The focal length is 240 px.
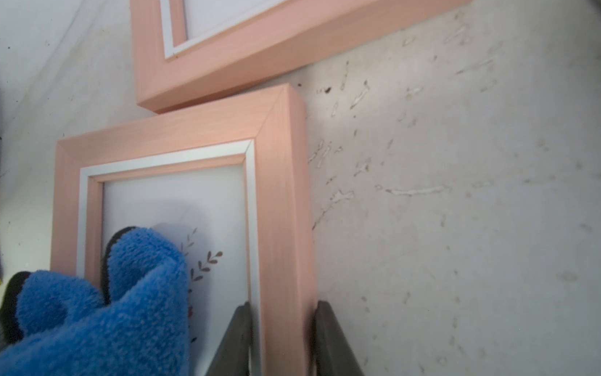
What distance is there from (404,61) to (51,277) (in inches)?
6.77

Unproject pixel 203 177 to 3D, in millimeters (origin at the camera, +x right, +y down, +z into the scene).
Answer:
(-45, -5, 110)

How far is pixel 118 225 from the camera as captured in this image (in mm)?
120

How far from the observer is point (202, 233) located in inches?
4.28

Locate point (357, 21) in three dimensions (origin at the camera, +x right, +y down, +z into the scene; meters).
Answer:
(0.020, -0.055, 0.087)

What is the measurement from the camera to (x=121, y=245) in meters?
0.099

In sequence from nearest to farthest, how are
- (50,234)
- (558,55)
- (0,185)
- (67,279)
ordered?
1. (558,55)
2. (67,279)
3. (50,234)
4. (0,185)

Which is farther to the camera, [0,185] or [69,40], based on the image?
[0,185]

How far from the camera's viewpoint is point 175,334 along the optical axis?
0.089 metres

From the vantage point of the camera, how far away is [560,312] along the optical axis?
0.263 ft

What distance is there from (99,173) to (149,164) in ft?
0.096

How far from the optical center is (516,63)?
3.35 inches

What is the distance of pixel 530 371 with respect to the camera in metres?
0.082

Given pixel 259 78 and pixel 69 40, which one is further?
pixel 69 40

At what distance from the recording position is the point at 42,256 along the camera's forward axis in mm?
166

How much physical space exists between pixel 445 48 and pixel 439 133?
0.029 meters

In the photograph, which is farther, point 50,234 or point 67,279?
point 50,234

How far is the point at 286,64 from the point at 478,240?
9.2 cm

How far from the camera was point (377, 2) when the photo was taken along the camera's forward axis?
8.1cm

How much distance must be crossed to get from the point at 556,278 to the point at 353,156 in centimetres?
7.0

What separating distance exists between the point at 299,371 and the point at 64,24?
267mm

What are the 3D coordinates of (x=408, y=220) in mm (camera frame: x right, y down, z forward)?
(39, 11, 93)

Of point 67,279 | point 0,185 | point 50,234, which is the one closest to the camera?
point 67,279
